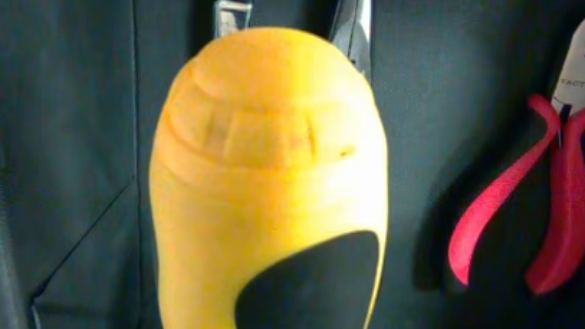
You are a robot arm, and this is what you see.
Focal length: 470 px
What's nearer the camera in this picture, point (437, 201) or point (25, 305)?
1: point (437, 201)
2: point (25, 305)
Answer: 2: point (25, 305)
What's nearer the camera in this picture, point (121, 104) or point (574, 322)?
1: point (121, 104)
2: point (574, 322)
Answer: 1: point (121, 104)
What's nearer the camera in this picture, point (538, 296) or point (479, 52)?
1: point (479, 52)
2: point (538, 296)
Answer: 1: point (479, 52)
I'd like the distance from the camera to point (407, 184).
1: 18.0 cm
2: 28.1 cm
3: 44.1 cm
4: 11.5 cm
Answer: 1: 18.0 cm
